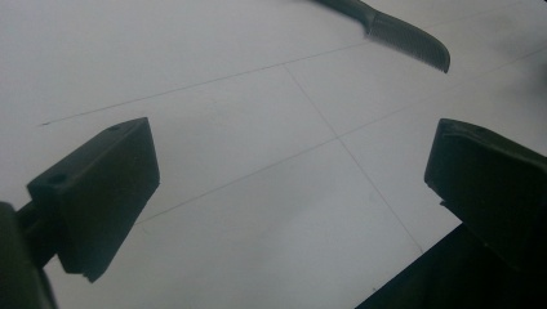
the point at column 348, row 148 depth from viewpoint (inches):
9.3
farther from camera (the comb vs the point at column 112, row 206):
comb
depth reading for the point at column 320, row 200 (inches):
8.1
